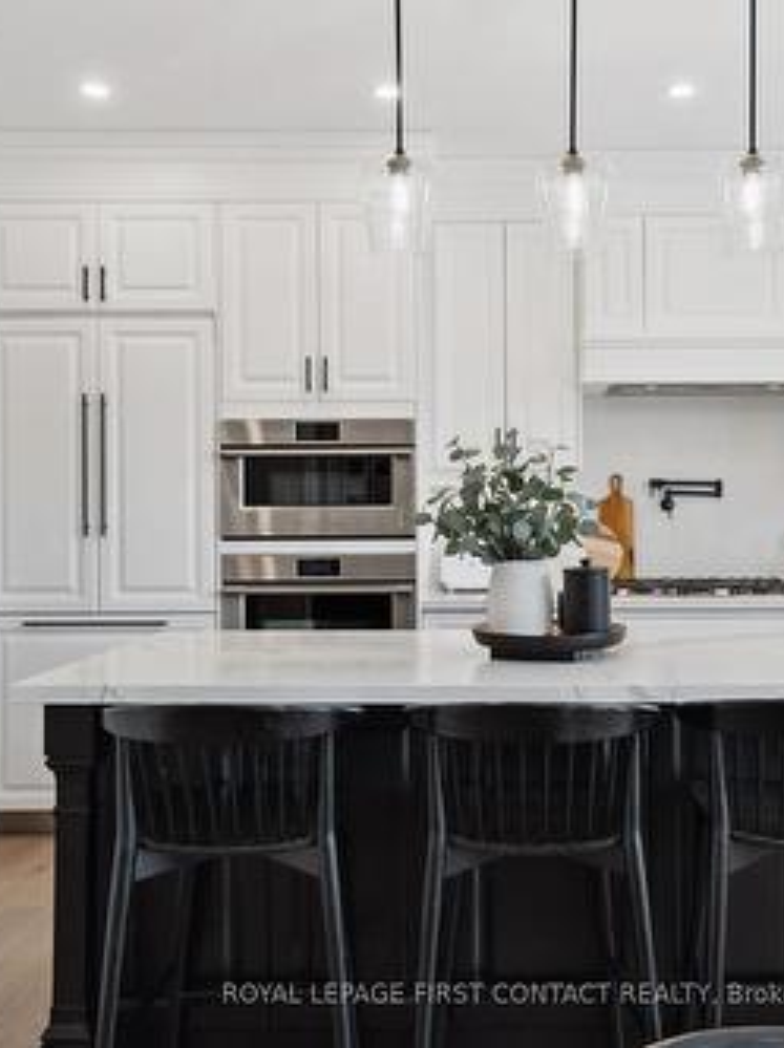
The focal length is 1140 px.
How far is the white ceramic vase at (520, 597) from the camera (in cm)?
252.5
